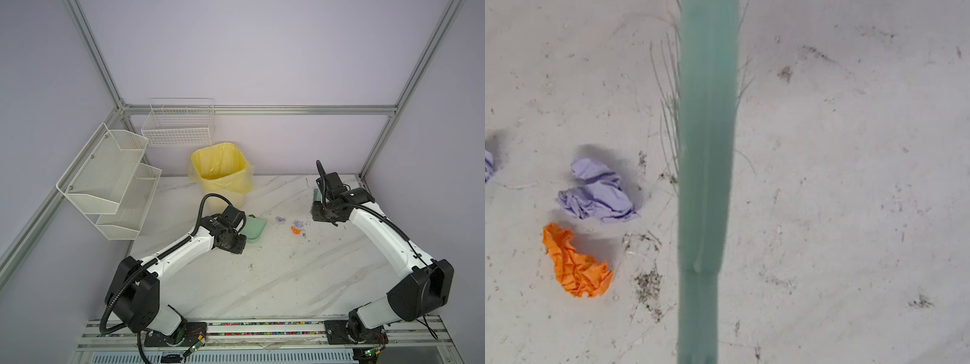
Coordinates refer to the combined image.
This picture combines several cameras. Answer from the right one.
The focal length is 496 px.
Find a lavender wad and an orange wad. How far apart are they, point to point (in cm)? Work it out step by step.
Lavender wad: pixel (599, 193), depth ≈ 28.5 cm
Orange wad: pixel (576, 260), depth ≈ 27.1 cm
Offset in the image plane ≈ 3.7 cm
Depth offset = 28.5 - 27.1 = 1.4 cm
Total distance = sqrt(offset in the image plane^2 + depth offset^2) = sqrt(3.7^2 + 1.4^2) = 4.0 cm
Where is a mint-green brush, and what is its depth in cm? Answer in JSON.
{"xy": [708, 97], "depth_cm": 8.6}
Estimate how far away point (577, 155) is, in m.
0.287
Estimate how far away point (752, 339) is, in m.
0.283
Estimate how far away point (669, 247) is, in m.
0.285
